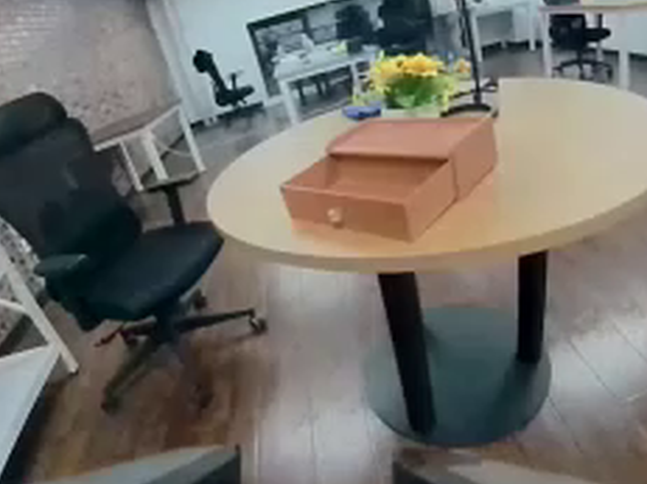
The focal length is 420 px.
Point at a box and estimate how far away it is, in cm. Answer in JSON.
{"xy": [390, 174], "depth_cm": 60.2}
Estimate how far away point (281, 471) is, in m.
1.042
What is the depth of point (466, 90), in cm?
102.8
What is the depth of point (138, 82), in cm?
461.5
